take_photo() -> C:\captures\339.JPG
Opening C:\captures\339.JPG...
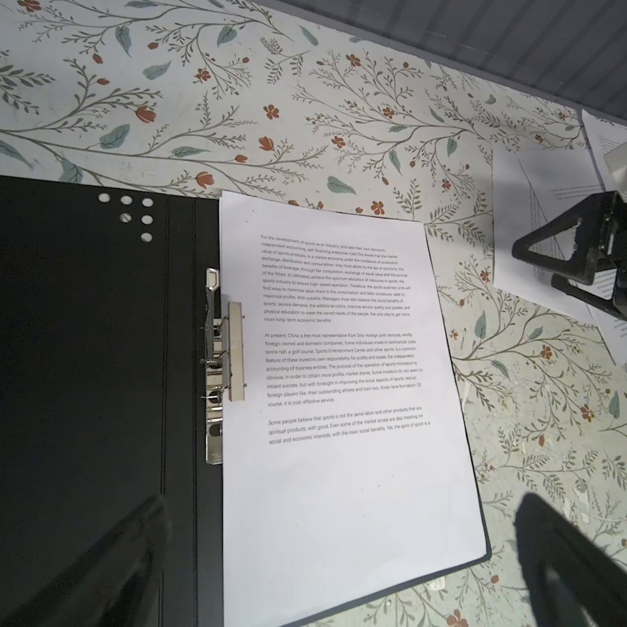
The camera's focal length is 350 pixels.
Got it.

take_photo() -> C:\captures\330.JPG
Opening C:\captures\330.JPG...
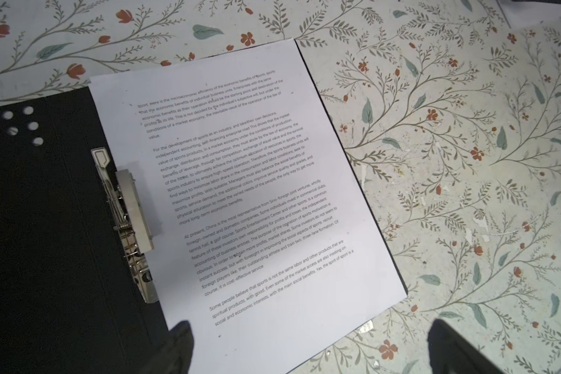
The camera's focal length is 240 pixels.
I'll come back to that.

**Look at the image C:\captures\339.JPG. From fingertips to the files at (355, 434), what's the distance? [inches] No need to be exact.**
about 8 inches

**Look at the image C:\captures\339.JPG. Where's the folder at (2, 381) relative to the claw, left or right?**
left

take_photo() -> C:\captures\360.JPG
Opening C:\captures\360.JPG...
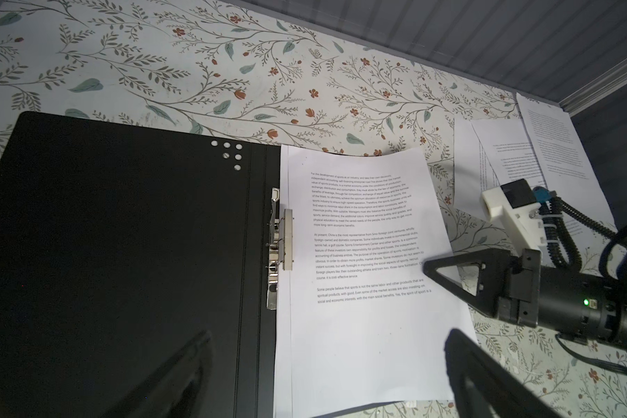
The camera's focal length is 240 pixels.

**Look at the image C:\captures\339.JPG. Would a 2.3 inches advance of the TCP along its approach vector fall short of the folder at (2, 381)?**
yes

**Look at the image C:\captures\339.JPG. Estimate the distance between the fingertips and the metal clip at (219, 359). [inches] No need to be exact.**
about 8 inches

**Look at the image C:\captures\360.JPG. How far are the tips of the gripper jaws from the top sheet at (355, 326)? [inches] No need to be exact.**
about 8 inches

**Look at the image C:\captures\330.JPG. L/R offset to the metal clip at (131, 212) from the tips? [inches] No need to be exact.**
left by 6 inches

